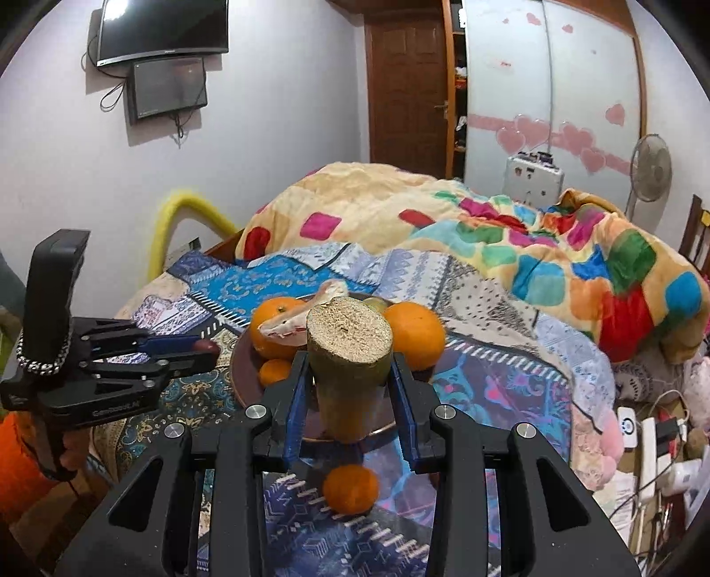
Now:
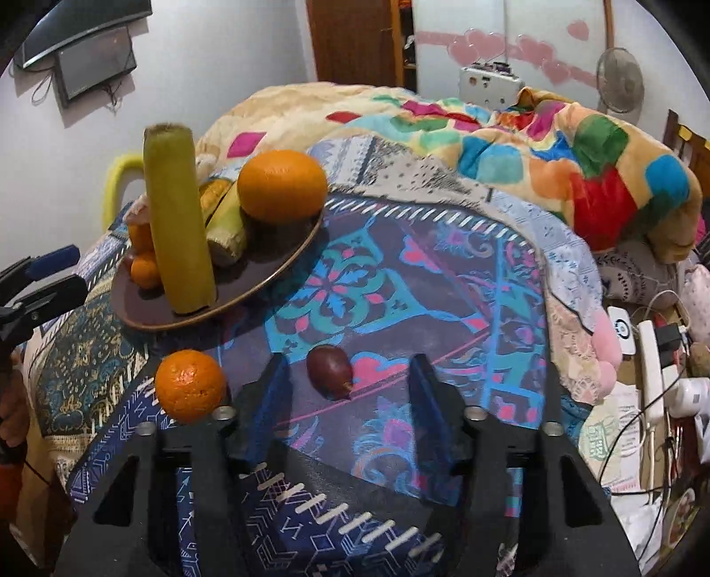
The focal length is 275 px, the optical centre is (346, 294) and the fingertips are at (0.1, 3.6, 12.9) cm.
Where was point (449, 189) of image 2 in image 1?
[512, 325]
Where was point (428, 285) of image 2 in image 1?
[502, 418]
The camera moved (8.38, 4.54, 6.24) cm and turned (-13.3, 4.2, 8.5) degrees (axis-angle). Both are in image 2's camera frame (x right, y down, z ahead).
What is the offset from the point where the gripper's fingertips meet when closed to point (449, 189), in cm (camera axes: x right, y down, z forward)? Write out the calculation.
In image 1: (512, 325)
Lens distortion: too large to triangulate
Depth by eye ≈ 27.0 cm
Right of the camera ≈ 11.2 cm
Down from the camera ≈ -11.5 cm
Offset = (right, down, depth) − fingertips = (11.2, -11.5, 27.0) − (0.1, 3.6, 12.9) = (11.1, -15.1, 14.1) cm
If I closed now, would that point be between the fingertips? no
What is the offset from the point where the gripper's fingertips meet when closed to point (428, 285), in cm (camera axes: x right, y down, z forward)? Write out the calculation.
In image 1: (502, 418)
Lens distortion: too large to triangulate
Depth by eye ≈ 16.0 cm
Right of the camera = (x − centre x) × depth / focal length = (428 − 346) × 16.0 / 275 = 4.8 cm
Down from the camera = (y − centre y) × depth / focal length = (285 − 294) × 16.0 / 275 = -0.5 cm
Offset = (right, down, depth) − fingertips = (4.8, -0.5, 16.0) − (0.1, 3.6, 12.9) = (4.7, -4.1, 3.1) cm
If I closed now, would that point be between the fingertips? no
